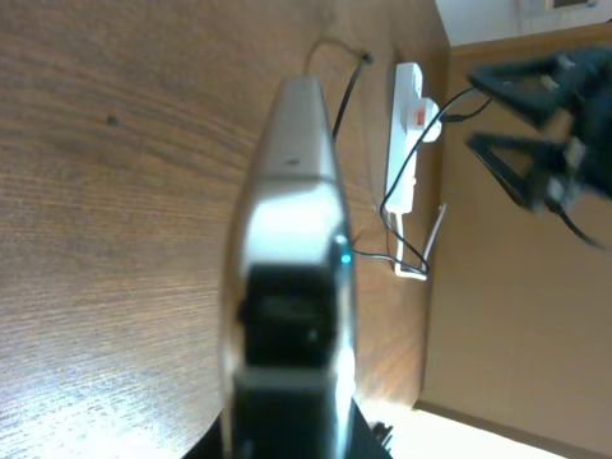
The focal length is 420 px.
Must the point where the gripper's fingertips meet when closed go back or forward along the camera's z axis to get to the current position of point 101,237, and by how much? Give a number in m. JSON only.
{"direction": "forward", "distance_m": 0.096}

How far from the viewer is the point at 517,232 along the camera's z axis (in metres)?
0.842

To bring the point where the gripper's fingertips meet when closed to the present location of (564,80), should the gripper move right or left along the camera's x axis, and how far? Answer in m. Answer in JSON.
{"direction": "right", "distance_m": 0.182}

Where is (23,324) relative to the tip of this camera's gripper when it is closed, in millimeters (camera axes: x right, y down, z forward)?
(-111, 4, 67)

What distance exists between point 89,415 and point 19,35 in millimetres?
166

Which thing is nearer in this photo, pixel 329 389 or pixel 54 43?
pixel 329 389

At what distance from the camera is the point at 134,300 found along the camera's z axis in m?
0.210

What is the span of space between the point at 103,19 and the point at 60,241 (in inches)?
4.02

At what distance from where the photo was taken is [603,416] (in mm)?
761

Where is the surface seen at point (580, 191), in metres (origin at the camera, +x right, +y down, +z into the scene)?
(0.208, -0.029, 0.314)

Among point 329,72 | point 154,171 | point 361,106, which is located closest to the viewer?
point 154,171

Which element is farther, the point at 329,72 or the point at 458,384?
the point at 458,384

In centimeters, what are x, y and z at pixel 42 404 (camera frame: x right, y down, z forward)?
(-11.1, 7.4, 17.1)

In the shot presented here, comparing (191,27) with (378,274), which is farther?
(378,274)

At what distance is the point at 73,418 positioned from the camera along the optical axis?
7.22 inches

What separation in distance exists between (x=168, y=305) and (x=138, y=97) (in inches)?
4.39

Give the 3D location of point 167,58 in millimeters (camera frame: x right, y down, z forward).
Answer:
(-74, -92, 220)

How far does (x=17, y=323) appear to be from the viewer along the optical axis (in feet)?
0.527

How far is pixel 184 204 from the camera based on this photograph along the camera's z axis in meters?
0.237

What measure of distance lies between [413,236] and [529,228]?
0.285m

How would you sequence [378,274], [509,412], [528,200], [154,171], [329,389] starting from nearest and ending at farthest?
1. [329,389]
2. [154,171]
3. [528,200]
4. [378,274]
5. [509,412]

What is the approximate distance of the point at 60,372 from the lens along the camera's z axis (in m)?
0.177

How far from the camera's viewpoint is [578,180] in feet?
1.008

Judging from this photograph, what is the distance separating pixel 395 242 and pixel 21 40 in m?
0.537

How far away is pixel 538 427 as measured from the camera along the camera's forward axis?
0.810m

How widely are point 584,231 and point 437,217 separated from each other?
271 millimetres

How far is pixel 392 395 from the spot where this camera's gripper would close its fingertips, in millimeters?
656
